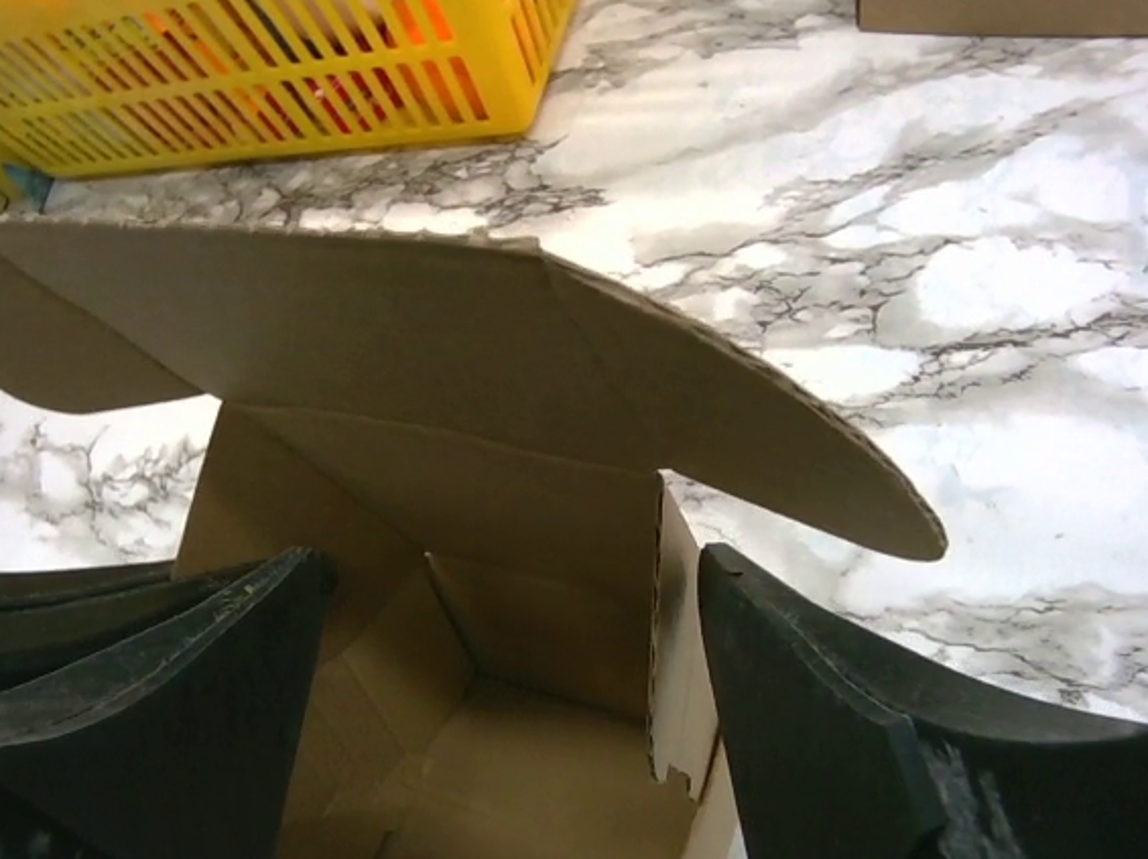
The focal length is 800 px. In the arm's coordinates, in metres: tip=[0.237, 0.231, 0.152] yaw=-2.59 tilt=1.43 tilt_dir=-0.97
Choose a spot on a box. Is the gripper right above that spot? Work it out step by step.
Box: pixel (456, 415)
Where the gripper would land: (669, 727)
Gap right in the image: about 0.000 m
Gap up in the image: about 0.019 m
Image right, in the arm's axes = (cos(yaw), sin(yaw)) = (cos(-2.59), sin(-2.59)) = (-0.852, -0.524)
Image up, in the arm's axes = (-sin(yaw), cos(yaw)) = (0.524, -0.852)
Move = gap right * image right + gap up * image up = 0.000 * (-0.852, -0.524) + 0.019 * (0.524, -0.852) = (0.010, -0.016) m
New position = tip + move = (0.237, 0.231) + (0.010, -0.016) = (0.247, 0.215) m
Distance to move = sqrt(0.010^2 + (-0.016)^2) = 0.019 m
Lined up (within 0.02 m)? 0.019 < 0.02, so yes
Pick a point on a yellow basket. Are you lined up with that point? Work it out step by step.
Yellow basket: pixel (102, 72)
Where the gripper would land: (669, 727)
Gap right in the image: about -0.259 m
Gap up in the image: about 0.351 m
Image right, in the arm's axes = (cos(yaw), sin(yaw)) = (cos(-2.59), sin(-2.59)) = (-0.852, -0.524)
Image up, in the arm's axes = (-sin(yaw), cos(yaw)) = (0.524, -0.852)
Move = gap right * image right + gap up * image up = -0.259 * (-0.852, -0.524) + 0.351 * (0.524, -0.852) = (0.405, -0.163) m
New position = tip + move = (0.237, 0.231) + (0.405, -0.163) = (0.642, 0.068) m
Distance to move = sqrt(0.405^2 + (-0.163)^2) = 0.437 m
Lined up (within 0.02 m)? 0.437 >= 0.02, so no
